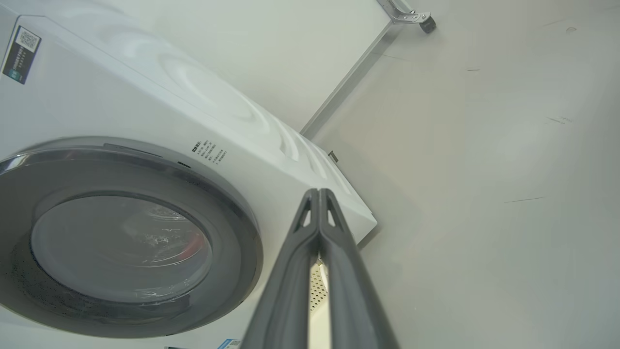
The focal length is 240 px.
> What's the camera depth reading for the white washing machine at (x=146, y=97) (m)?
0.320 meters
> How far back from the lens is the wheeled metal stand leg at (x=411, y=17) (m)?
0.818 meters
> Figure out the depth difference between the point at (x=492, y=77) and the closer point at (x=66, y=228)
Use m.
0.136 meters
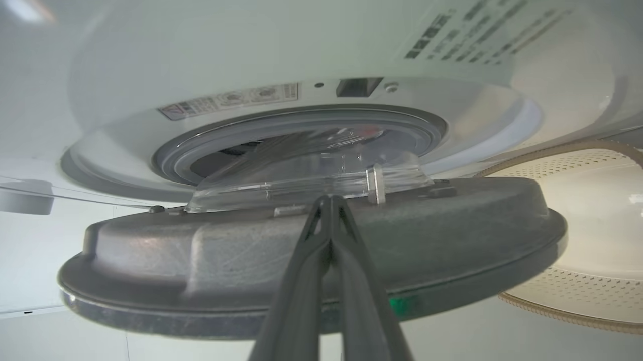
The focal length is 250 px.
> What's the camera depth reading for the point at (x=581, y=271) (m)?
0.359 meters
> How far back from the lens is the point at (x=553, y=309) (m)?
0.361 meters
